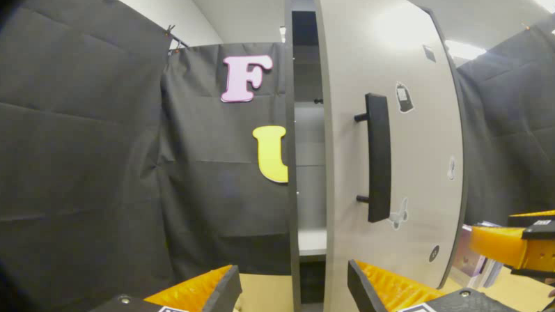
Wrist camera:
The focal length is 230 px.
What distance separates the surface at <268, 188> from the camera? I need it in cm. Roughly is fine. 115 cm
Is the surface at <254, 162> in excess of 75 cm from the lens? Yes
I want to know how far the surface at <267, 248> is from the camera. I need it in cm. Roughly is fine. 110 cm
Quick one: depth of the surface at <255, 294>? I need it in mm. 737 mm
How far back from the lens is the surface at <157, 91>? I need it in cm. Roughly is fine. 114 cm
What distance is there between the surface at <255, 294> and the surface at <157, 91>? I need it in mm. 1294 mm
